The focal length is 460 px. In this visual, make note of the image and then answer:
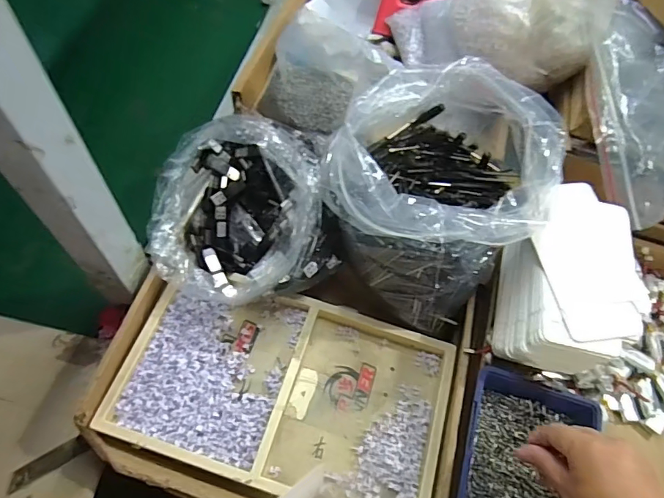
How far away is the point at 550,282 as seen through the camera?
1.444 feet

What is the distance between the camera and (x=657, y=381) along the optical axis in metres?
0.498

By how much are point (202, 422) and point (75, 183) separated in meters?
0.257

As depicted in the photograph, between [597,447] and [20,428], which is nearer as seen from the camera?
[597,447]

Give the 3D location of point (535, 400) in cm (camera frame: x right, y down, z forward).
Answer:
(20.5, 15.2, 46.2)

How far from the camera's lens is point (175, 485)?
419 millimetres

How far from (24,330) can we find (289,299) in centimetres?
29.5

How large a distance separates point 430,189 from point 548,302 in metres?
0.176

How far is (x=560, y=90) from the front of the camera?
24.59 inches

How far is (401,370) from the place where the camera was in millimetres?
504

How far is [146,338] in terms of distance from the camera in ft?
1.579

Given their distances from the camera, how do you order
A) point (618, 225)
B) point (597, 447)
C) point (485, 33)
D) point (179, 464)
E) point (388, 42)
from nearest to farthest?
point (597, 447) < point (179, 464) < point (618, 225) < point (485, 33) < point (388, 42)

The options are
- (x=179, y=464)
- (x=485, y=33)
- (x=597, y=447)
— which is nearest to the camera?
(x=597, y=447)

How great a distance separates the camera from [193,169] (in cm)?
53.6

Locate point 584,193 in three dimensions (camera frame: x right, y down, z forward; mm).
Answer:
(269, -59, 489)

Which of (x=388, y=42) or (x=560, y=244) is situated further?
(x=388, y=42)

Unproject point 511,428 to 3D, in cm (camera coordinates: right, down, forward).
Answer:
(17.8, 17.8, 45.6)

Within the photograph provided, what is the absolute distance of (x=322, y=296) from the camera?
0.549 m

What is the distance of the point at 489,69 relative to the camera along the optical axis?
43.0cm

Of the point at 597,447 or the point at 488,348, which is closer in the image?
the point at 597,447

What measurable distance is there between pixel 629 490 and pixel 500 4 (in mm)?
535

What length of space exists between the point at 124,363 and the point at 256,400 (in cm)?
13.7

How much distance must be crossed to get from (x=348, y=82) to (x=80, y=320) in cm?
46.3
